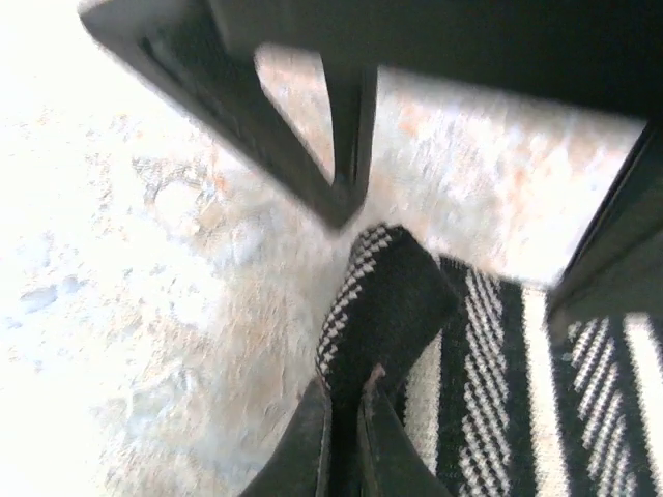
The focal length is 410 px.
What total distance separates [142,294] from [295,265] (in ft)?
0.14

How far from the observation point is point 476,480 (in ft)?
0.36

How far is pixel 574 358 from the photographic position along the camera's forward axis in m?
0.13

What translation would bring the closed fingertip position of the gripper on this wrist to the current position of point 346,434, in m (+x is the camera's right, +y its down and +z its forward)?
(0.000, 0.000, -0.018)

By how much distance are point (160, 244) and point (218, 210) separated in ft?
0.06

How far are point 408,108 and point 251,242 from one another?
85 mm

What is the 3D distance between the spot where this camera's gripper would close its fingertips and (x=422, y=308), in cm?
3.0

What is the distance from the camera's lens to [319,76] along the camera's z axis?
0.15 meters

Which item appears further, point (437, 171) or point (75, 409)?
point (437, 171)

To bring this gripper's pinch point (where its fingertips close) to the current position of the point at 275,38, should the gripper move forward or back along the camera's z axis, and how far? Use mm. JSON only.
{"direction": "back", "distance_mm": 57}

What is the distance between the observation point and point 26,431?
8.9 cm

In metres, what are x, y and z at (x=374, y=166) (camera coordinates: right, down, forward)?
(0.014, -0.029, 0.143)

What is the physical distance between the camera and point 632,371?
139 mm

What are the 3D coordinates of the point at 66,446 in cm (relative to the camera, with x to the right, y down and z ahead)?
(-6.0, 4.4, 9.0)

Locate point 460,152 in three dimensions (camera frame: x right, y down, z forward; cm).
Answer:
(4.9, -3.8, 15.8)

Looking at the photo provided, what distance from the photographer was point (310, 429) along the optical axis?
67mm

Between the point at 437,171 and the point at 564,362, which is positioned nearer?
the point at 564,362

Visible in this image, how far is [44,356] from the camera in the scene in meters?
0.10

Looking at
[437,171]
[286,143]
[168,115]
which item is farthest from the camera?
[437,171]

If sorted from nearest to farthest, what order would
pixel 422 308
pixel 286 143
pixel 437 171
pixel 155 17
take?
pixel 155 17, pixel 286 143, pixel 422 308, pixel 437 171

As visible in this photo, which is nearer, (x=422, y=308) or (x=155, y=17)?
(x=155, y=17)

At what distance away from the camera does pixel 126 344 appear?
0.330ft

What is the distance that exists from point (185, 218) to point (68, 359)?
4.6cm

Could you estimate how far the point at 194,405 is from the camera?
10.0cm

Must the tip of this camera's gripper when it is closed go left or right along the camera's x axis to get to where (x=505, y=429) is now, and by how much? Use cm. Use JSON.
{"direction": "right", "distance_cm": 4.7}

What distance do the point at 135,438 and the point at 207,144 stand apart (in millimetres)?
84

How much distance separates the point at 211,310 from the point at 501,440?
89 mm
